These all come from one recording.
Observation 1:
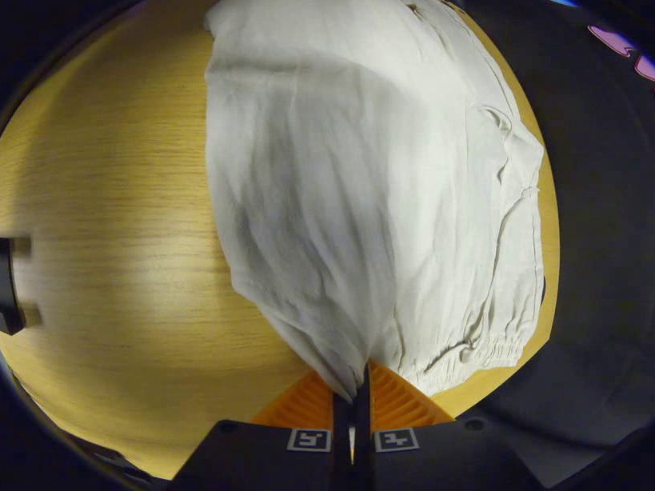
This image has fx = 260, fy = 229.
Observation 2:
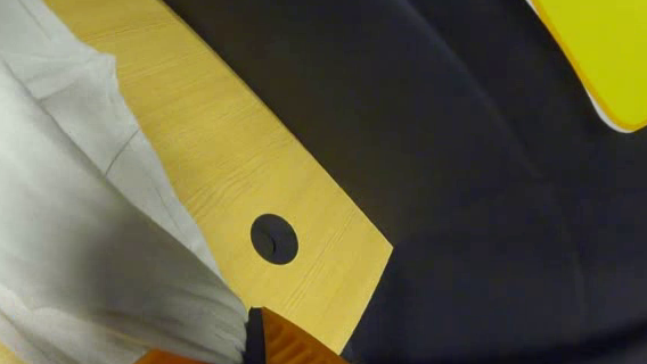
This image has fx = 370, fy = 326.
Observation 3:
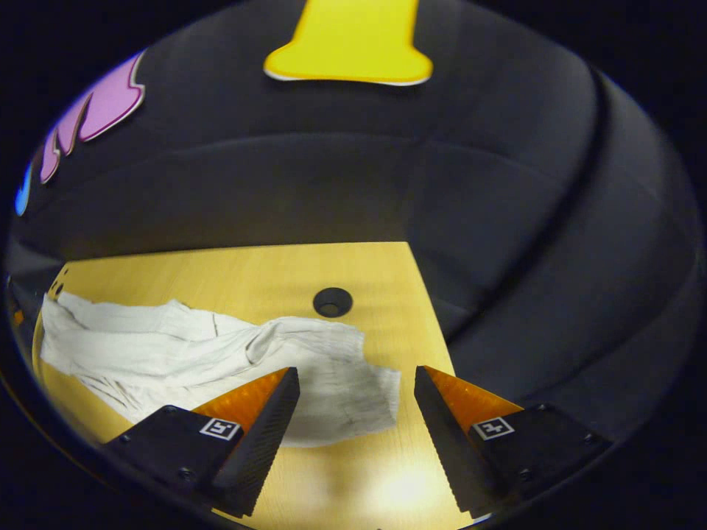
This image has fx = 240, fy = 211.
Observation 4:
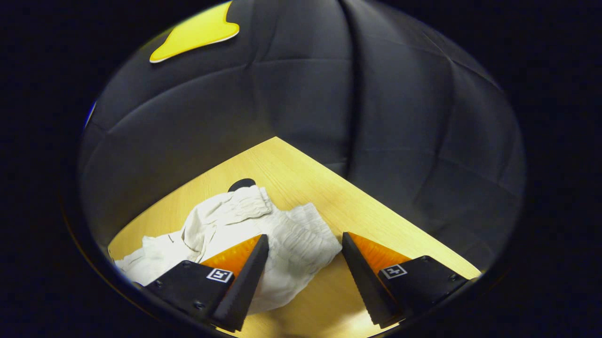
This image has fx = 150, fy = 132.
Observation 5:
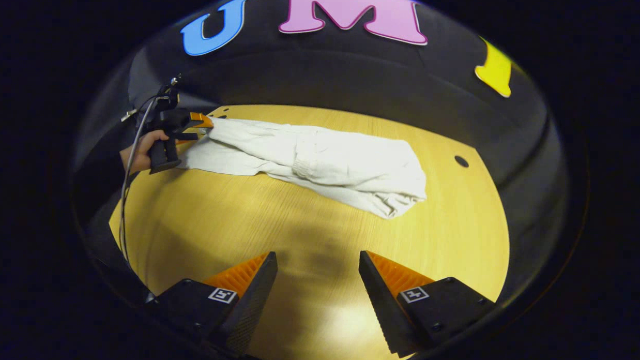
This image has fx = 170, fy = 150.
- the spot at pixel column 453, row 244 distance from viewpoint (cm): 22
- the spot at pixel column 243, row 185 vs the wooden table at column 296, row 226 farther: spot at pixel column 243, row 185
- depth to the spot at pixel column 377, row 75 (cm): 35
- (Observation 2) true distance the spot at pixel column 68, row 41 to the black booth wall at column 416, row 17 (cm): 33
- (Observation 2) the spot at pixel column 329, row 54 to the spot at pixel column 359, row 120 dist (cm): 8
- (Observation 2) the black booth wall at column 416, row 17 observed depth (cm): 27
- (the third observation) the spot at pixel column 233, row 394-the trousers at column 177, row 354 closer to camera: spot at pixel column 233, row 394
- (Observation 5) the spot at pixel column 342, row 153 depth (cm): 32
